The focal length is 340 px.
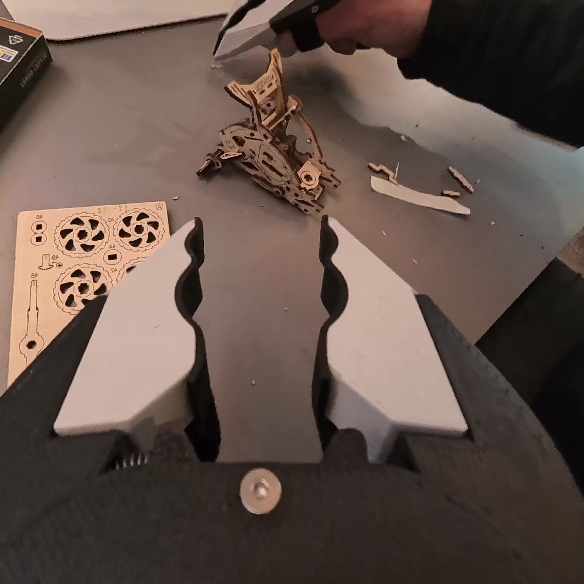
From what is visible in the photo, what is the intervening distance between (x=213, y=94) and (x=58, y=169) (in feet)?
0.478

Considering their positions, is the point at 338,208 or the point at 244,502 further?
the point at 338,208

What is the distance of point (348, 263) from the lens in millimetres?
105

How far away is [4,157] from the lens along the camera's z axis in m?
0.204

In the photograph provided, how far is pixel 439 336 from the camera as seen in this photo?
84mm

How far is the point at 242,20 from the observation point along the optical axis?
0.254 meters

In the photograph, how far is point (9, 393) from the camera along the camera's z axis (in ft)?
0.213

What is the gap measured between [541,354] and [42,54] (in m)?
0.453

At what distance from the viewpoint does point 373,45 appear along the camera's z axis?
0.941ft

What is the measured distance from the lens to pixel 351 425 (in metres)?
0.073

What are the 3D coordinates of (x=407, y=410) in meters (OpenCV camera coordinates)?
(0.021, 0.022, 0.069)

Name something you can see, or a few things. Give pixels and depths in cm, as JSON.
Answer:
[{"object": "grey table", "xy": [130, 115], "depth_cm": 24.5}, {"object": "partly built wooden model", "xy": [270, 154], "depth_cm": 23.0}, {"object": "wooden parts sheet", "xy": [86, 246], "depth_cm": 20.2}]

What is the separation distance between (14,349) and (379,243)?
256 millimetres

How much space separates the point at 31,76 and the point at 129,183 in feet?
0.363

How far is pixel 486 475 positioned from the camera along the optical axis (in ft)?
0.200

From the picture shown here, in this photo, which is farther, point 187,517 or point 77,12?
point 77,12

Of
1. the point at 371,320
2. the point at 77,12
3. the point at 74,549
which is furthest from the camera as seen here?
the point at 77,12

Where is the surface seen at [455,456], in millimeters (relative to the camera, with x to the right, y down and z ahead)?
(27, 27, 63)
